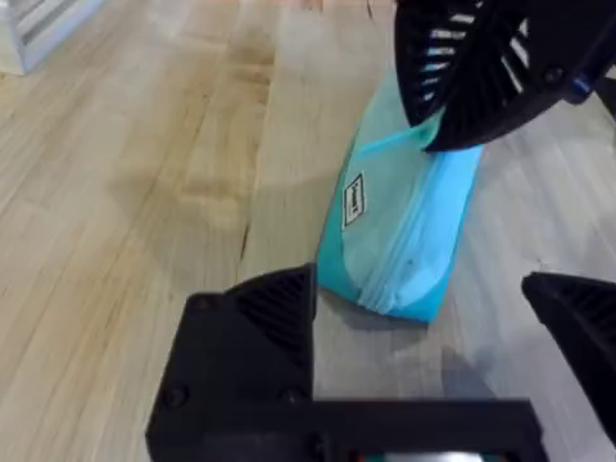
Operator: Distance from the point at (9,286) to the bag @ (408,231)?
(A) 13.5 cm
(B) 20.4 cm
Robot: (B) 20.4 cm
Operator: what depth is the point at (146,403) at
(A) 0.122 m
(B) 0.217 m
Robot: (B) 0.217 m
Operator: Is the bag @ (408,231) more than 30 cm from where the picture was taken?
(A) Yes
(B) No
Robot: (B) No
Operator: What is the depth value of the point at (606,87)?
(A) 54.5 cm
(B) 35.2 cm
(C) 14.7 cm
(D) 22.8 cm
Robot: (A) 54.5 cm
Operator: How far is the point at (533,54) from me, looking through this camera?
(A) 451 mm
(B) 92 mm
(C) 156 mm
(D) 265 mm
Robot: (C) 156 mm
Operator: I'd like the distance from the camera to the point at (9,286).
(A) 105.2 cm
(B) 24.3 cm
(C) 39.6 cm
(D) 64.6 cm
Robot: (B) 24.3 cm
